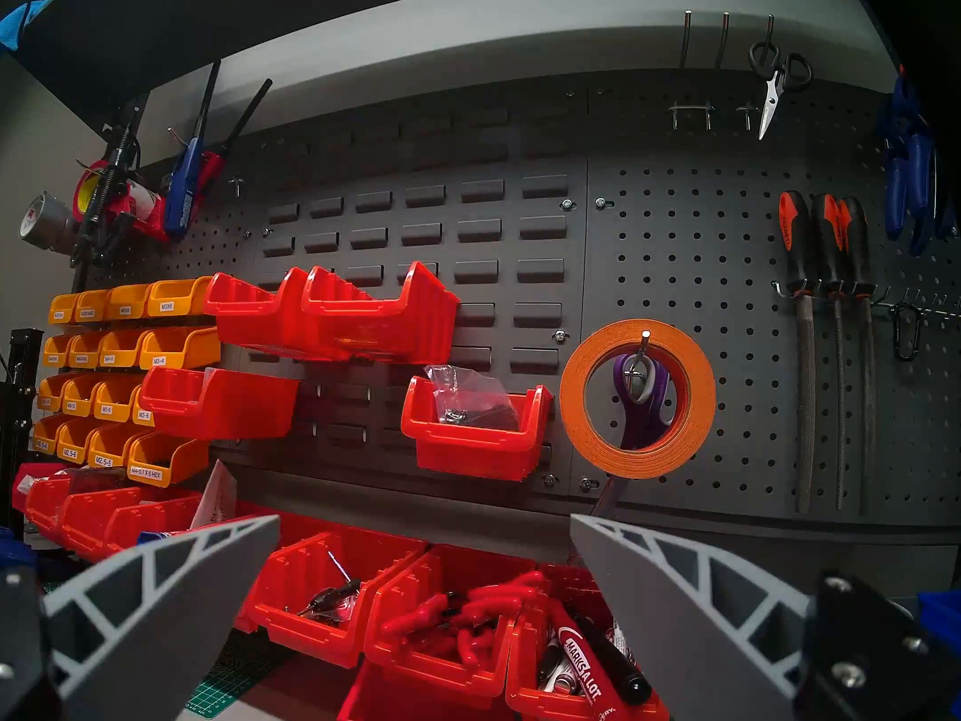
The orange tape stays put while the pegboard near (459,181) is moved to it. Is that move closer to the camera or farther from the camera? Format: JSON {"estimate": "closer"}
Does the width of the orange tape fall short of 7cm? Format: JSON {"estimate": false}
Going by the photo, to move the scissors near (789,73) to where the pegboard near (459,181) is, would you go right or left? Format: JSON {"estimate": "left"}
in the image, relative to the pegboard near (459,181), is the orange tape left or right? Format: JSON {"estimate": "right"}
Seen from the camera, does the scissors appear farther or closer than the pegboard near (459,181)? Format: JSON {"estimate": "closer"}
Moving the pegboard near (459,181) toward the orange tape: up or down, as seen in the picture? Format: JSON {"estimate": "down"}
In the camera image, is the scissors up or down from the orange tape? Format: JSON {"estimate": "up"}
